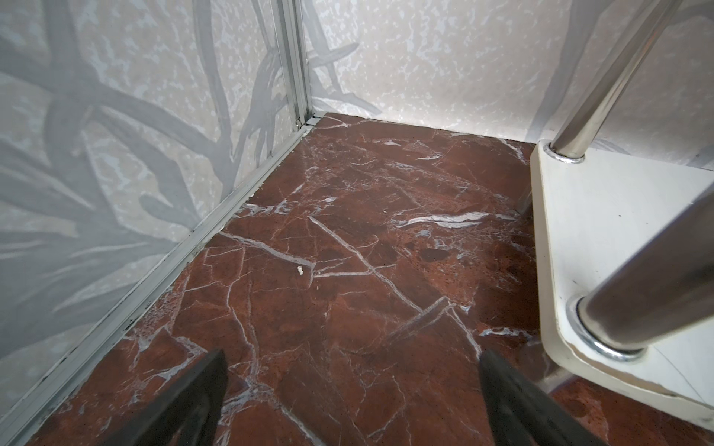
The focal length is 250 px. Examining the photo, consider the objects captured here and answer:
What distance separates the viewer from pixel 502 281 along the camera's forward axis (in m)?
0.212

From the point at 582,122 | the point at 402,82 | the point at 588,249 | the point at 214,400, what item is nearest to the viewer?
the point at 214,400

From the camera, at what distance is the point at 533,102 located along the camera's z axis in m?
0.365

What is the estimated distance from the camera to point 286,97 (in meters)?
0.443

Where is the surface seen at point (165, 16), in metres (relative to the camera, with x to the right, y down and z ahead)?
(-0.184, -0.186, 0.242)

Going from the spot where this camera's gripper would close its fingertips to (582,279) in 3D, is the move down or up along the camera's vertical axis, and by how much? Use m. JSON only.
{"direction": "up", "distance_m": 0.021}

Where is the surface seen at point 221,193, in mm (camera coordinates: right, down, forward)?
(-188, -37, 352)

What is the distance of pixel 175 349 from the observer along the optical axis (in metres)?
0.177

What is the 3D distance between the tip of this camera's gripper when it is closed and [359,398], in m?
0.082

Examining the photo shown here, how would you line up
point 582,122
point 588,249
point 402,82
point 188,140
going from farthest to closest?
point 402,82 → point 188,140 → point 582,122 → point 588,249

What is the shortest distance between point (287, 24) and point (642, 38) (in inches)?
15.50

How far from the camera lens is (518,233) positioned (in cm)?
24.7

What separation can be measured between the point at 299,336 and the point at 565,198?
0.704 feet

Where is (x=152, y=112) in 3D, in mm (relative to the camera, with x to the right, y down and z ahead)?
(-202, -101, 248)

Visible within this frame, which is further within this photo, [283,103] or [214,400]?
[283,103]

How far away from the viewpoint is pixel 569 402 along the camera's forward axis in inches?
6.10

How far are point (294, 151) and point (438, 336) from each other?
28.0cm

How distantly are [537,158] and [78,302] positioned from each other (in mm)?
425

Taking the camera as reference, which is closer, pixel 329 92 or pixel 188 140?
pixel 188 140

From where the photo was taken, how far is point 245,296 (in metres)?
0.204

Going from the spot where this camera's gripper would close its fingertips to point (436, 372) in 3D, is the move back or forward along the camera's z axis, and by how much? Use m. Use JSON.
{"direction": "forward", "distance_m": 0.072}

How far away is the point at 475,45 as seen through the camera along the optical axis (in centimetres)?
34.5

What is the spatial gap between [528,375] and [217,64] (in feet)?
1.367

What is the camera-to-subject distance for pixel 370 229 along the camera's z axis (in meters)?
0.251

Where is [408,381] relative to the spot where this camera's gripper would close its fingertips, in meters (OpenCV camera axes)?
(0.035, 0.046, 0.069)

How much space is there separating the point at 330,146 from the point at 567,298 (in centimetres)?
30.3

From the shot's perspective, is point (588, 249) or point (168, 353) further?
point (168, 353)
